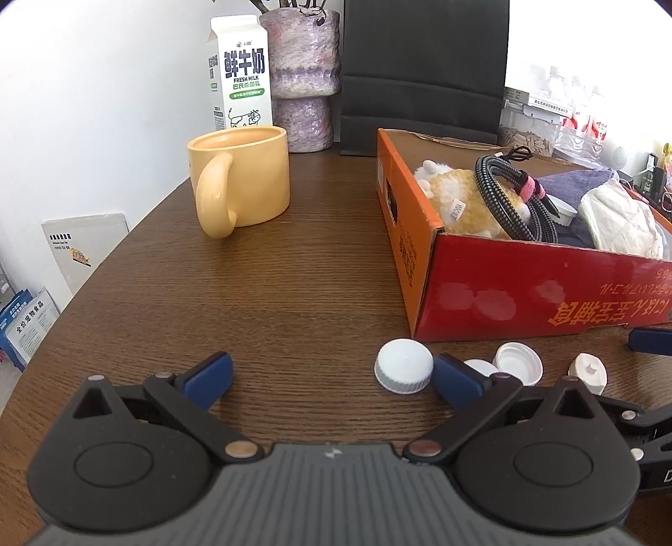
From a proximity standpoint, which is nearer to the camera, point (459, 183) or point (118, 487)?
point (118, 487)

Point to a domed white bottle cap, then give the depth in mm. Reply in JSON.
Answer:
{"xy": [404, 364], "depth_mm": 147}

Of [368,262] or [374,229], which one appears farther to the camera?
[374,229]

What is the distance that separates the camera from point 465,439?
6.1cm

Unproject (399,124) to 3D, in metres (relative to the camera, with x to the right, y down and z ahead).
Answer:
(0.100, -0.238, 0.429)

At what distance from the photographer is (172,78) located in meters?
0.474

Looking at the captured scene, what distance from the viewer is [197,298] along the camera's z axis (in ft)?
0.648

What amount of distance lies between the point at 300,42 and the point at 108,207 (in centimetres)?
64.4

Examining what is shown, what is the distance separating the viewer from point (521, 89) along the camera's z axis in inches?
17.59

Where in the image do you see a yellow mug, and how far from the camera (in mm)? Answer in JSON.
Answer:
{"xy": [240, 181], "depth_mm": 242}

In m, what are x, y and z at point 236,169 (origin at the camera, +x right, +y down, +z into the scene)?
(-0.079, -0.090, 0.235)

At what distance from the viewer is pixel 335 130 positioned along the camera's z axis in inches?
19.05

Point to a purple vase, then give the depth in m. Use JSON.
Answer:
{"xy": [304, 80], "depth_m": 0.384}

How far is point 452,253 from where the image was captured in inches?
5.06

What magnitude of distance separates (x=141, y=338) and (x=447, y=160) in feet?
1.091

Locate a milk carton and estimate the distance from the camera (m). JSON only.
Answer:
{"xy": [241, 71], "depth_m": 0.339}

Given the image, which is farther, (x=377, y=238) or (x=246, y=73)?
(x=246, y=73)

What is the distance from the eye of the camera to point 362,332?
0.580 feet

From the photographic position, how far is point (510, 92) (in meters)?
0.372

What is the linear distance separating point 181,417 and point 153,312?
14.4 centimetres

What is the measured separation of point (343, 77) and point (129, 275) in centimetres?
38.8
